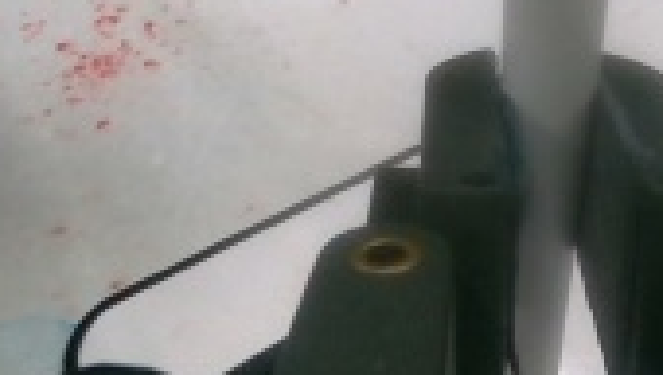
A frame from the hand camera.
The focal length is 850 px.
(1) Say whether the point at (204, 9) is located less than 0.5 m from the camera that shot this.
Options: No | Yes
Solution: Yes
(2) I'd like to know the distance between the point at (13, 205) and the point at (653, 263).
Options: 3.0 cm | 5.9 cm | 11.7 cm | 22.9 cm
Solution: 22.9 cm
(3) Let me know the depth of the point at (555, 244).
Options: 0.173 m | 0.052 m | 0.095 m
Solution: 0.095 m
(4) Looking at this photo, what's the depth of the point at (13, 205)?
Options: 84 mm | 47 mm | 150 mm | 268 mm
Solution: 268 mm
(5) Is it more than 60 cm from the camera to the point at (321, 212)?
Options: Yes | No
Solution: No
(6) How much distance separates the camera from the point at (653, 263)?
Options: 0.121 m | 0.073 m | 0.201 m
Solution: 0.073 m
